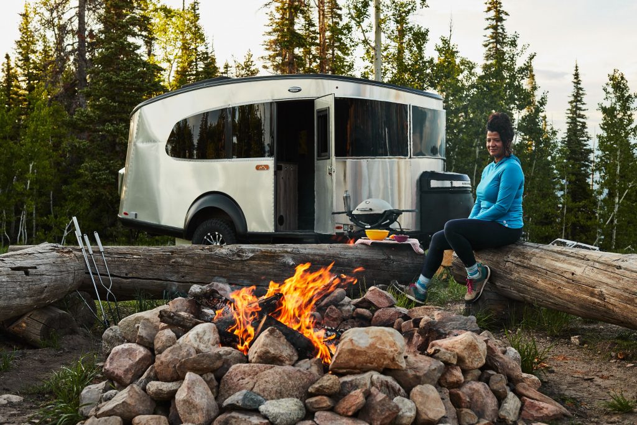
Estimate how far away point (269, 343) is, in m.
3.477
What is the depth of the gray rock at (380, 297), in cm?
453.1
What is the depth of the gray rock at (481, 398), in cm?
344.3
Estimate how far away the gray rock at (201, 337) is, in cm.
361.9
